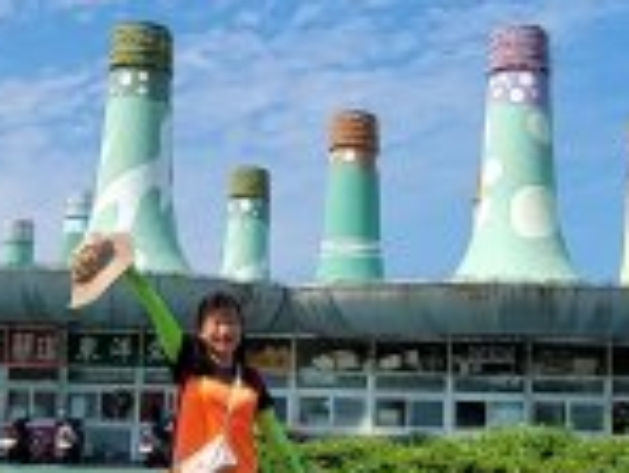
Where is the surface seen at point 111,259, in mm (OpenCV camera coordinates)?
(-805, 93, 5653)

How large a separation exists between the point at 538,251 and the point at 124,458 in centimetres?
1083

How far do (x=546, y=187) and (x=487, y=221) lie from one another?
1660mm

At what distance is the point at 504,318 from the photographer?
30.1m

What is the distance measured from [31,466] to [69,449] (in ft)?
6.05

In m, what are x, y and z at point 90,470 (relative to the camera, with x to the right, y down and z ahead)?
(-4.54, 4.79, 28.93)

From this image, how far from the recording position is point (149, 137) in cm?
3496

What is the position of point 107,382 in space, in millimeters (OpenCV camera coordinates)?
(-4799, 3407, 33034)

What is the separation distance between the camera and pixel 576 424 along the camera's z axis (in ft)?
102

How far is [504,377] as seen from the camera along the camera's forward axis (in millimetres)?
31544

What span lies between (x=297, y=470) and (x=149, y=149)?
2890 centimetres

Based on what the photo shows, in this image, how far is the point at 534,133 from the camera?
34.4 meters

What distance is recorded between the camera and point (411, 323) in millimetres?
30720

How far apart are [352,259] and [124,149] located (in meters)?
7.16

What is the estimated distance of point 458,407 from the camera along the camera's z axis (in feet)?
104

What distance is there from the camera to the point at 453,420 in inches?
1246

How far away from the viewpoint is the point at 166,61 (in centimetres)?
3590

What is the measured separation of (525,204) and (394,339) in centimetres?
481
